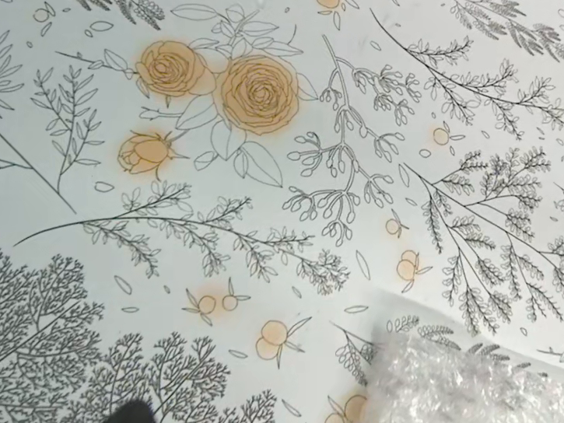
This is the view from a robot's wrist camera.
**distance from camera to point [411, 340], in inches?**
Measured from the camera, point [411, 340] is 9.7in away.

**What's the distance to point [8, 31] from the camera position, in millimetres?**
The distance between the lens and point [8, 31] is 247mm.

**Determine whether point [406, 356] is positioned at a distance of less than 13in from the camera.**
Yes

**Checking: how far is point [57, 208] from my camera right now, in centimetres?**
The depth of point [57, 208] is 23.8cm.

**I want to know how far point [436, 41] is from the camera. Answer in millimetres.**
The camera is separated from point [436, 41] by 277mm.

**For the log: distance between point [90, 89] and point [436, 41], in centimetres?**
The estimated distance from point [436, 41] to point [90, 89] is 17.3cm.

